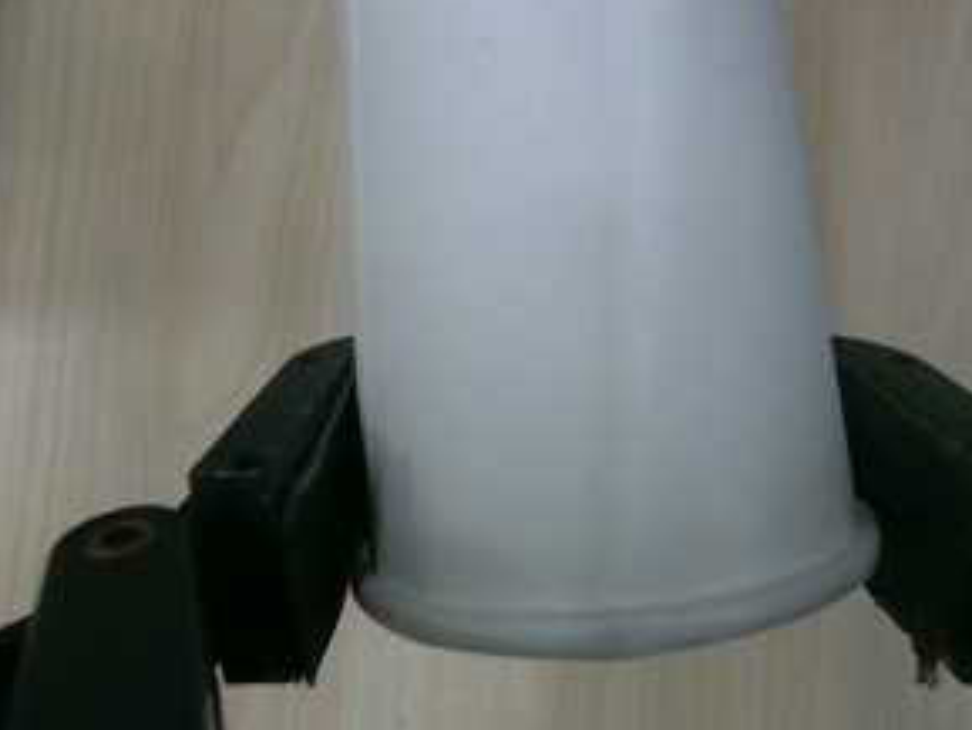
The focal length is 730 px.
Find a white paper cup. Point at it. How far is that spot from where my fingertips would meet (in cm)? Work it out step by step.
Where the fingertips would meet: pixel (600, 382), depth ≈ 11.4 cm
White paper cup: pixel (620, 513), depth ≈ 6.7 cm
Ahead = object depth − fingertip depth = 6.7 − 11.4 = -4.7 cm
Right of the fingertips ≈ -0.2 cm
Down from the fingertips ≈ 0.9 cm
Total distance = √(ahead² + right² + down²) = √((-4.7)² + (-0.2)² + 0.9²) = 4.8 cm
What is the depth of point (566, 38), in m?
0.069
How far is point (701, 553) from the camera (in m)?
0.068
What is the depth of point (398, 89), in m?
0.074
